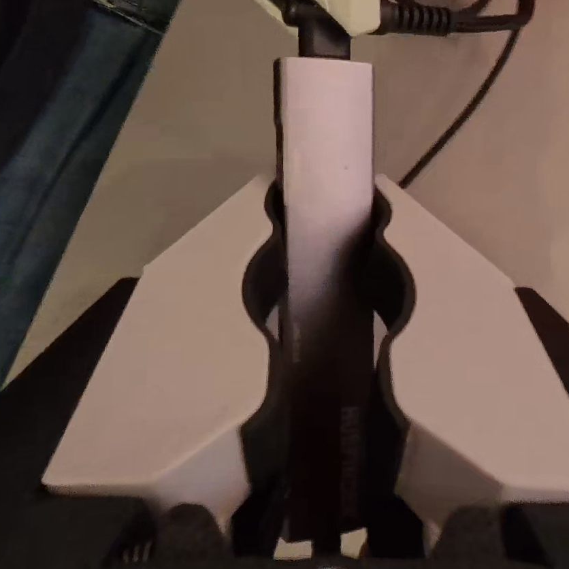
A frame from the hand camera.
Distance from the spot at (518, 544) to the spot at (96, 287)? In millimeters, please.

approximately 222mm

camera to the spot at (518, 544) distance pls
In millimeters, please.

approximately 63mm

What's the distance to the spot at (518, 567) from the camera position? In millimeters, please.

approximately 54mm

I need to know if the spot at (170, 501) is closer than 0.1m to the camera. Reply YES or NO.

YES

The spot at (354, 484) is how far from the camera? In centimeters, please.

approximately 12.6cm

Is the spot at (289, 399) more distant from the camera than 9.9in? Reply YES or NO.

NO

